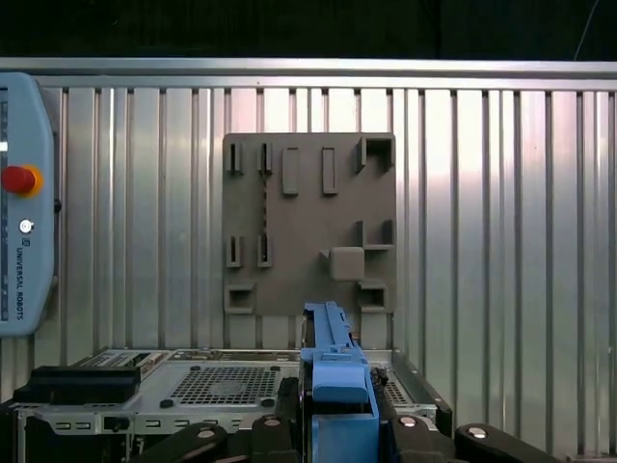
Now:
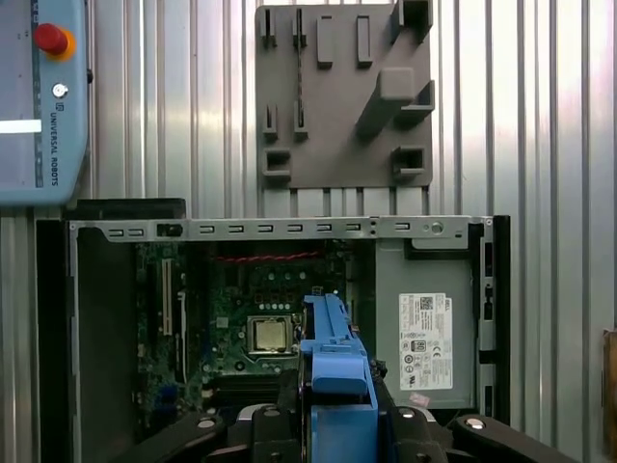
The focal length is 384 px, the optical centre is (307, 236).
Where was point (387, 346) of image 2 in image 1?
out of view
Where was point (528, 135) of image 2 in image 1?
[493, 262]
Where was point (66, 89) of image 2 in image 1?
[32, 224]
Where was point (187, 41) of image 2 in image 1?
[155, 166]
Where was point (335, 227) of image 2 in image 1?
hidden
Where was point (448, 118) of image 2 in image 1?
[414, 244]
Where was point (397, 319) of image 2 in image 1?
out of view
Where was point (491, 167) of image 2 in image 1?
[455, 293]
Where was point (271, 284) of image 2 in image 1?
hidden
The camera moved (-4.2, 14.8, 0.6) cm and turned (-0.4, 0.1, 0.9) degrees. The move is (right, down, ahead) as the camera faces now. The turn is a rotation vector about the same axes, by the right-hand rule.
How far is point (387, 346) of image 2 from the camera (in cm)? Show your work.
Match in image 1: out of view, so can't triangulate
Depth ≈ 30.4 cm
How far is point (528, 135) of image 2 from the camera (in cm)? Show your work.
Match in image 1: (493, 262)
Lens distortion: small
Without the rotation = (493, 262) rotated by (0.4, -0.1, -0.9) degrees = (492, 256)
Shift in y = 256 - 135 = 121 px
Pixels from centre = 256 - 236 = 20 px
Depth = (focal length · move down - pixels from centre · move ahead) / shift = (384 · 14.8 - 20 · 0.6) / 121 = (5683.2 - 12) / 121 = 5671.2 / 121 = 46.9 cm
